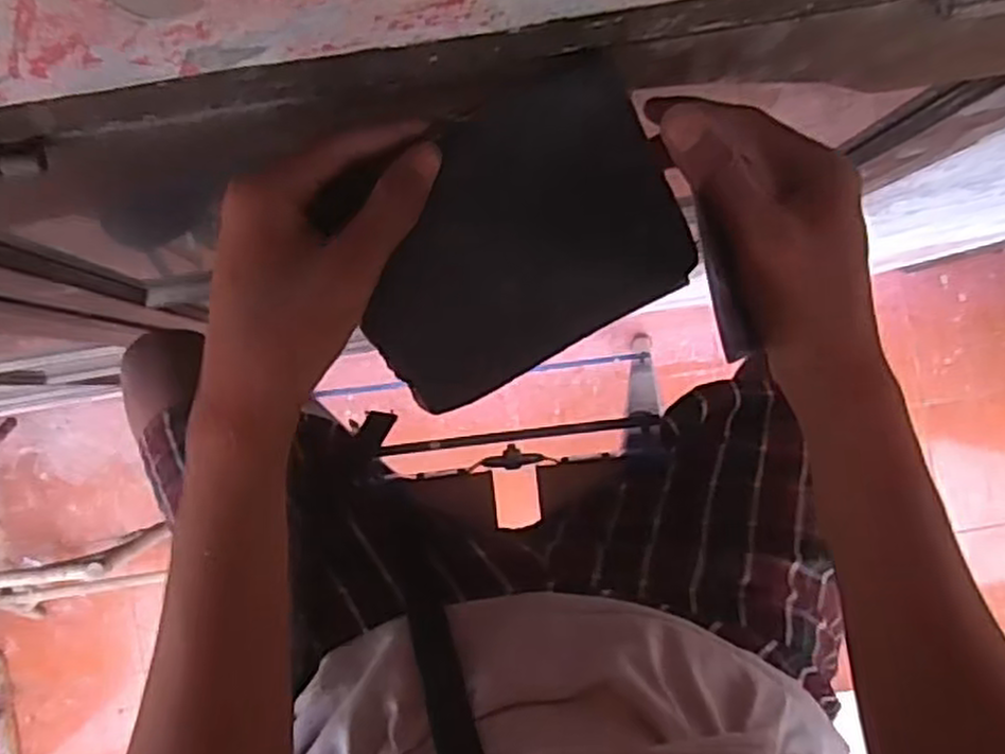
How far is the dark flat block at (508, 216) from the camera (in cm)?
33.8
